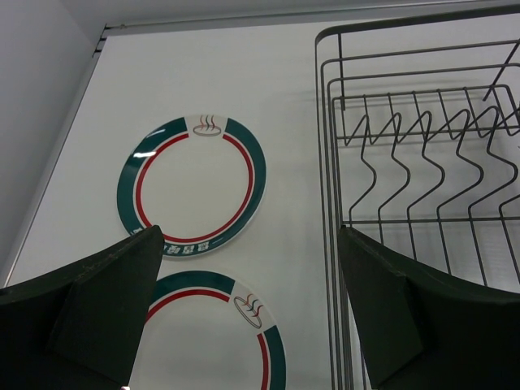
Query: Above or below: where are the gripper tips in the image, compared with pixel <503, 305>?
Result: above
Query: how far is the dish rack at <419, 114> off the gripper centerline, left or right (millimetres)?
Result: right 208 millimetres
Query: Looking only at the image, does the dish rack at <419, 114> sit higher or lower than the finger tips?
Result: higher
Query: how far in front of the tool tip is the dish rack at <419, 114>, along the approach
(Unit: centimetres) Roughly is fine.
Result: 25 centimetres
